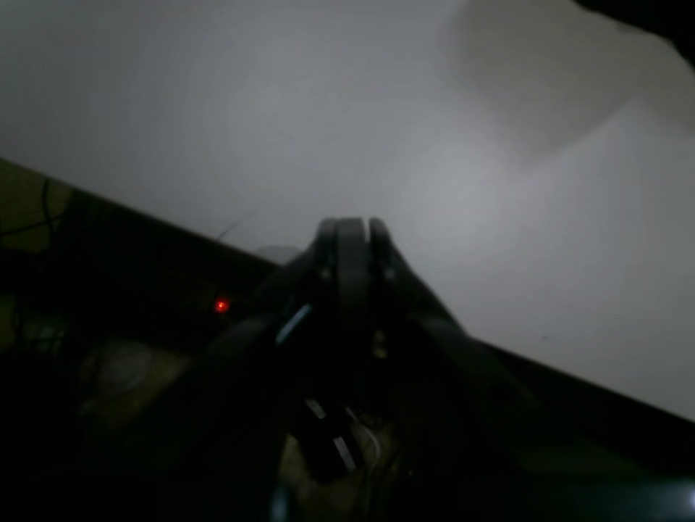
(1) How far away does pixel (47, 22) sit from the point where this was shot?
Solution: 12.6 centimeters
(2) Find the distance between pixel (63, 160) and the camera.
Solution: 12.5 centimeters
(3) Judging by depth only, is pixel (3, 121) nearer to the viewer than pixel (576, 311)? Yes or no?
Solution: yes
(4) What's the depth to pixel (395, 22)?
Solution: 15.9 centimeters
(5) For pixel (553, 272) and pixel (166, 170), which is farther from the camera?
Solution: pixel (553, 272)
